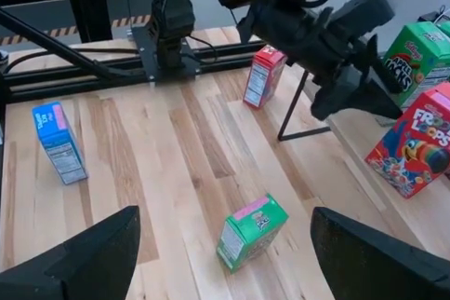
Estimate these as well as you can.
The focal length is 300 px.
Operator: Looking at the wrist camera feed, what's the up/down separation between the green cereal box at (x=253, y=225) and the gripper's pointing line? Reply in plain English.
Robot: Target offset 14.2 cm down.
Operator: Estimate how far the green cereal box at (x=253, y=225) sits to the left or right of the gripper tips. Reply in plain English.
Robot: Looks like 5.4 cm right.
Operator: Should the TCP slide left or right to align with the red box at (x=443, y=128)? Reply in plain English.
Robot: Easy: right.
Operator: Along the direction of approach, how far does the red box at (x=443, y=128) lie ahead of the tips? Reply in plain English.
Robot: 21.3 cm forward.
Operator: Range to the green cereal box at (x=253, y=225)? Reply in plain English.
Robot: That's 37.5 cm.
